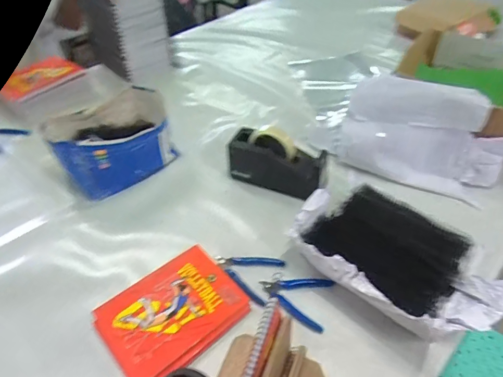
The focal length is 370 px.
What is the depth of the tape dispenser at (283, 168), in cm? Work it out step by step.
Opposite edges: (227, 147), (326, 178)
Actual size ≈ 21.6 cm
Size in the image = √((326 - 227)² + (178 - 147)²) = 104 px
Distance from the camera = focal length × actual size / size in the image = 370 × 21.6 / 104 = 76.8 cm
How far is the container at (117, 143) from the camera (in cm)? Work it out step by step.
Opposite edges: (54, 155), (165, 111)
Actual size ≈ 25.8 cm
Size in the image = √((165 - 54)² + (155 - 111)²) = 119 px
Distance from the camera = focal length × actual size / size in the image = 370 × 25.8 / 119 = 80.2 cm
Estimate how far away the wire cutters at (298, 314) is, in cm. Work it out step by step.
Opposite edges: (259, 283), (334, 283)
Actual size ≈ 12.3 cm
Size in the image = 334 - 259 = 75 px
Distance from the camera = focal length × actual size / size in the image = 370 × 12.3 / 75 = 60.7 cm
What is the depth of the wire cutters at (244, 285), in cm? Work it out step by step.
Opposite edges: (216, 261), (285, 261)
Actual size ≈ 12.0 cm
Size in the image = 285 - 216 = 69 px
Distance from the camera = focal length × actual size / size in the image = 370 × 12.0 / 69 = 64.3 cm
